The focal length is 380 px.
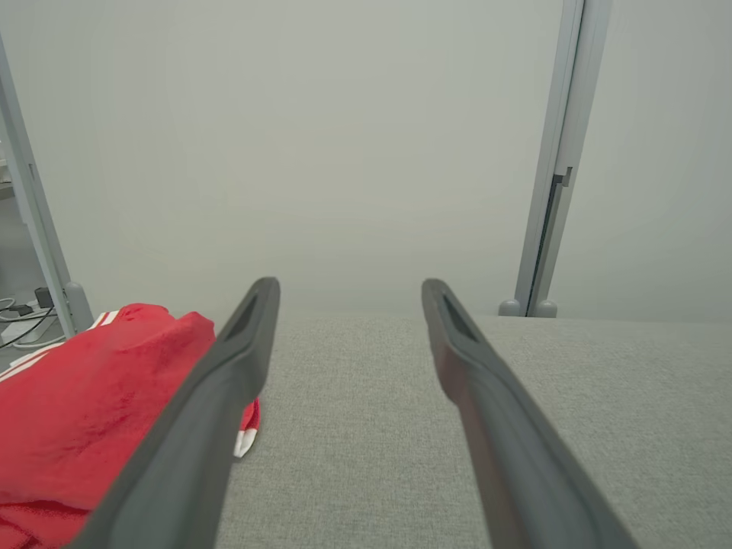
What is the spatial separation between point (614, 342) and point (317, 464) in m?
0.340

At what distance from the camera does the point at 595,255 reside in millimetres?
695

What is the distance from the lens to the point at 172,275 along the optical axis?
792 mm

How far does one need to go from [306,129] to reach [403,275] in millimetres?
330

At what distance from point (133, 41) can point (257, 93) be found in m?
0.225

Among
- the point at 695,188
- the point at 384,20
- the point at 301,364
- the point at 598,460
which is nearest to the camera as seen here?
the point at 598,460

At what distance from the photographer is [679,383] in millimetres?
337

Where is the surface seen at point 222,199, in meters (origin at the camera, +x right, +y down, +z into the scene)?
(-0.275, -0.143, 0.708)

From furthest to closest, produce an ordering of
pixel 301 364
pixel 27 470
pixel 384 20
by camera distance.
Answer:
pixel 384 20, pixel 301 364, pixel 27 470

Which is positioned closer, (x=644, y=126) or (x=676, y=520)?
(x=676, y=520)

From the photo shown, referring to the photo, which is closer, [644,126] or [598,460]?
[598,460]

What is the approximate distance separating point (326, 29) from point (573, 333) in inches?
22.29

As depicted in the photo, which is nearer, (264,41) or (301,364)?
(301,364)

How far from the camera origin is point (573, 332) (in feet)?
1.402

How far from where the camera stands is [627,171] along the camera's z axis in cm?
62.5

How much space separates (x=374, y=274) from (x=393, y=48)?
400 millimetres

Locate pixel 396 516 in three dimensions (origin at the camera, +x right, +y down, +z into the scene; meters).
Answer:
(0.019, 0.151, 0.232)

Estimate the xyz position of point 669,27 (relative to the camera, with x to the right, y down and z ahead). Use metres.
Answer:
(0.460, -0.373, 0.532)

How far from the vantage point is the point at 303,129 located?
0.643 m

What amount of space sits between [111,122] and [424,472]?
76.9 centimetres

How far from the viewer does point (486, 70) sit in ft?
1.912

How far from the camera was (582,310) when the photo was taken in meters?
0.747

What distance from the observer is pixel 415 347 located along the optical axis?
15.63 inches
